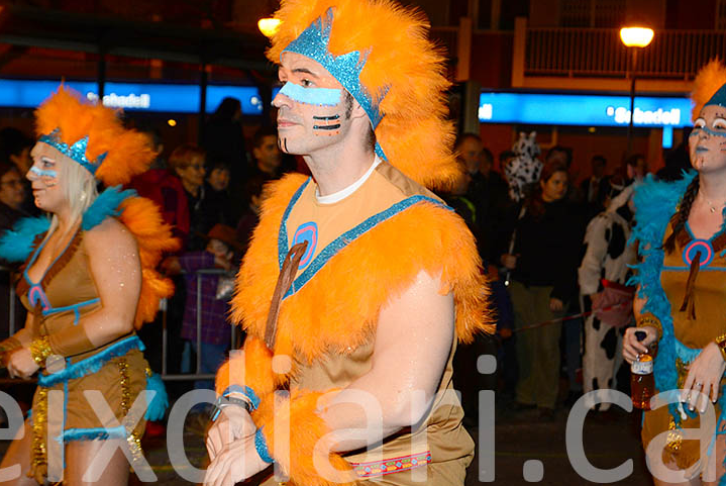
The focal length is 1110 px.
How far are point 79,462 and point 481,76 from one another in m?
24.9

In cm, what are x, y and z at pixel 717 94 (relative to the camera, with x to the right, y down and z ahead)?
(143, -60, 450)

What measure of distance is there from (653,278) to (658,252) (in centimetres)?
12

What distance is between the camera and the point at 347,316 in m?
2.66

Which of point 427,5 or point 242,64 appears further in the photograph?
point 427,5

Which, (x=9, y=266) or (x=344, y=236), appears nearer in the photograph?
(x=344, y=236)

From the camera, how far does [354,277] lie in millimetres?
2678

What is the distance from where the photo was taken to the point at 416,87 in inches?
112

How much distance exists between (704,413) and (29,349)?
2589 mm

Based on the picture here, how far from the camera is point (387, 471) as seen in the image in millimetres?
2799

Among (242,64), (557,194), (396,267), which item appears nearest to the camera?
(396,267)

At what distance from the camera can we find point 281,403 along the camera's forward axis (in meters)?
2.85

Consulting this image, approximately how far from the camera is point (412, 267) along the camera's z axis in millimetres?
2646

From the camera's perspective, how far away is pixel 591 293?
9.03 m

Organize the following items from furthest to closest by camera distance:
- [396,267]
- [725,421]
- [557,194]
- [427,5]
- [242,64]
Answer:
[427,5], [242,64], [557,194], [725,421], [396,267]

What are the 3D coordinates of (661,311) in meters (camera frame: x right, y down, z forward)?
(1.19, 0.27, 4.43)

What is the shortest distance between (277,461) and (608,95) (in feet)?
83.6

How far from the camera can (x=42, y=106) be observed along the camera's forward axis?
4.68 metres

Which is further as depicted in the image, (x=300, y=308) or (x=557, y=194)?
(x=557, y=194)

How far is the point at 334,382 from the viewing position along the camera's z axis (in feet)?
9.20

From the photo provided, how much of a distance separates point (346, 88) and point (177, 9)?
27.3 meters

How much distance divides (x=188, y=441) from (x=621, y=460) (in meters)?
3.06

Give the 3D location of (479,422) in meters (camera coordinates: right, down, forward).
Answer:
(0.91, 1.42, 8.76)
